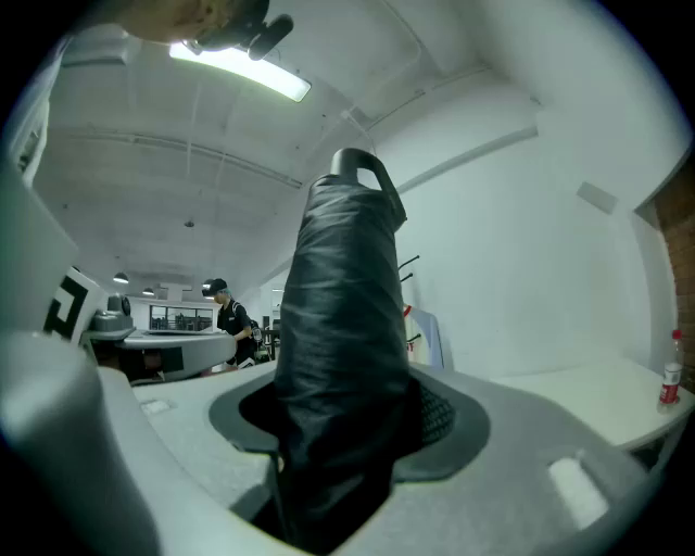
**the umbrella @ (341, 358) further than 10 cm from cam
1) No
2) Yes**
1

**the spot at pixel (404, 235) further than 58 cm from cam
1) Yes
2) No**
1

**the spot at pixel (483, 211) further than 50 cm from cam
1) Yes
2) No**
1

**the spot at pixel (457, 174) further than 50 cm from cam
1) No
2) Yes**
2

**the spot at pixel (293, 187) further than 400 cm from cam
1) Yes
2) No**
2

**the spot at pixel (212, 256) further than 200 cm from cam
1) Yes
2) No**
1

